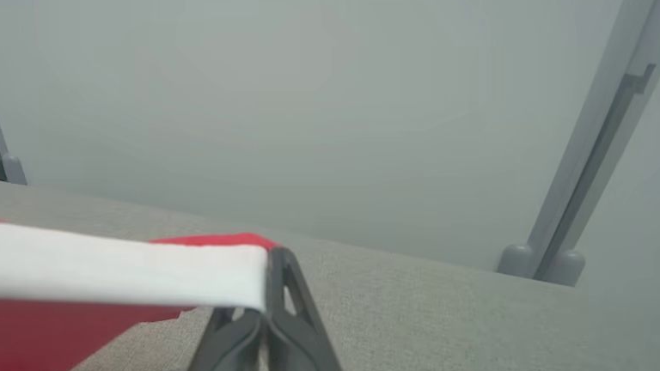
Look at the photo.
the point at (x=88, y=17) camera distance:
0.616 meters
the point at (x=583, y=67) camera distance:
0.546 meters
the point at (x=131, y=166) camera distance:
0.722 meters
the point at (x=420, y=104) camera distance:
0.594 meters
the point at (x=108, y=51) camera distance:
0.634 meters
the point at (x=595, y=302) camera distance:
0.359 meters
